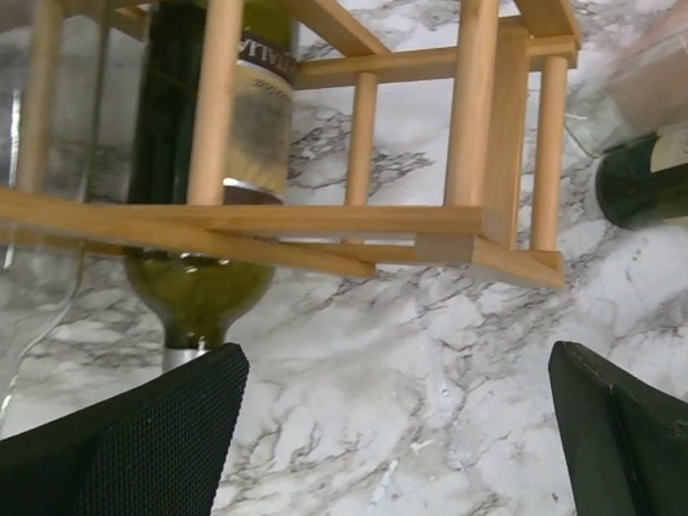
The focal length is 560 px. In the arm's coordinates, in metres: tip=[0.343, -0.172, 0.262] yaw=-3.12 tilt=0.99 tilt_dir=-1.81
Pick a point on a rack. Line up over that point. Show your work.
Rack: at (458, 232)
Spot straight below the gripper: (275, 334)
Gap right in the image ≈ 0.024 m
Gap up in the image ≈ 0.035 m
Image right, in the arm's axes = (cos(yaw), sin(yaw)) = (cos(-3.12), sin(-3.12)) = (-1.000, -0.022)
Image up, in the arm's axes = (-sin(yaw), cos(yaw)) = (0.022, -1.000)
Move = gap right × image right + gap up × image up = 0.024 × (-1.000, -0.022) + 0.035 × (0.022, -1.000) = (-0.023, -0.036) m
Goal = tip + move = (0.343, -0.172) + (-0.023, -0.036) = (0.320, -0.208) m
Distance to move = √((-0.023)² + (-0.036)²) = 0.043 m
Lined up before the move (within 0.02 m)? 0.043 ≥ 0.02, so no
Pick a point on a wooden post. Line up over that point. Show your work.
Wooden post: at (553, 75)
Spot straight below the gripper: (275, 334)
Gap right in the image ≈ 0.108 m
Gap up in the image ≈ 0.127 m
Image right, in the arm's axes = (cos(yaw), sin(yaw)) = (cos(-3.12), sin(-3.12)) = (-1.000, -0.022)
Image up, in the arm's axes = (-sin(yaw), cos(yaw)) = (0.022, -1.000)
Move = gap right × image right + gap up × image up = 0.108 × (-1.000, -0.022) + 0.127 × (0.022, -1.000) = (-0.105, -0.129) m
Goal = tip + move = (0.343, -0.172) + (-0.105, -0.129) = (0.238, -0.301) m
Distance to move = √((-0.105)² + (-0.129)²) = 0.166 m
Lined up before the move (within 0.02 m)? 0.166 ≥ 0.02, so no
